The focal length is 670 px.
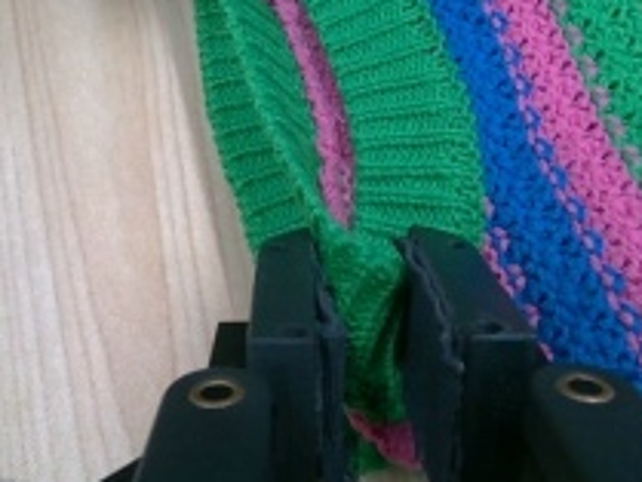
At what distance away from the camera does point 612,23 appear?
0.123 metres

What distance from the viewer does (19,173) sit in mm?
130

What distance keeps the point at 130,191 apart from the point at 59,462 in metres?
0.051

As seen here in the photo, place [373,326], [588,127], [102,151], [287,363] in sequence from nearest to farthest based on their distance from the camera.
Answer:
[287,363] < [373,326] < [588,127] < [102,151]

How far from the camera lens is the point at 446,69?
0.120m

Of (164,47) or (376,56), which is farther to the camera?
(164,47)

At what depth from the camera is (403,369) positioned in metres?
0.089

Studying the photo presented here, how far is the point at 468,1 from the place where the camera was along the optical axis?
13.2 cm

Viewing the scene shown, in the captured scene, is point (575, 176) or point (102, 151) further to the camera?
point (102, 151)

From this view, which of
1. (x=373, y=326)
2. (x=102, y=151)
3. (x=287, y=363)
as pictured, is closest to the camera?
(x=287, y=363)

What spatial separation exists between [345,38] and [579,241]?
5.8cm

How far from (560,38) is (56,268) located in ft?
0.336

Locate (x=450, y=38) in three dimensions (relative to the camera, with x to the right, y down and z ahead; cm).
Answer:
(2.5, -3.9, 12.8)

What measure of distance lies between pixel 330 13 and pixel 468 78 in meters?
0.031

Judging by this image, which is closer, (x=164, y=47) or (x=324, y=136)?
(x=324, y=136)

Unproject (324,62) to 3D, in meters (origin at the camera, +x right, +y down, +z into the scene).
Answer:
(0.001, -0.034, 0.129)

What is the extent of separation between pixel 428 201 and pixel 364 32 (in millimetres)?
42

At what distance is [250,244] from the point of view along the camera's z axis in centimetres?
11.6

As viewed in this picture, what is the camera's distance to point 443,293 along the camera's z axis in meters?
0.079

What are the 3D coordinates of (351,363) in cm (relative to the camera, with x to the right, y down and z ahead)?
(0.4, 1.6, 8.9)

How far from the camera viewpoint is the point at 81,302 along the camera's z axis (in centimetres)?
12.0

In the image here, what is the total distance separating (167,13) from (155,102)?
24 millimetres

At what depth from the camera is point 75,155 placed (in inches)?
5.20
